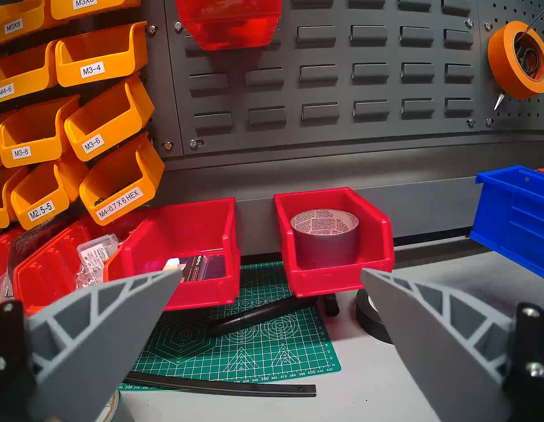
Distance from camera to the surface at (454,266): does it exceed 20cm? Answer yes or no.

Yes

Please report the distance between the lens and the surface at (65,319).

Approximately 6.6cm

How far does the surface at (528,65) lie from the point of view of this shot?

Approximately 33.5cm

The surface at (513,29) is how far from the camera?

Approximately 31.1cm

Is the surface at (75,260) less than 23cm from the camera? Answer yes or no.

No

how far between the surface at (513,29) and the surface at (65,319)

Approximately 56.1cm

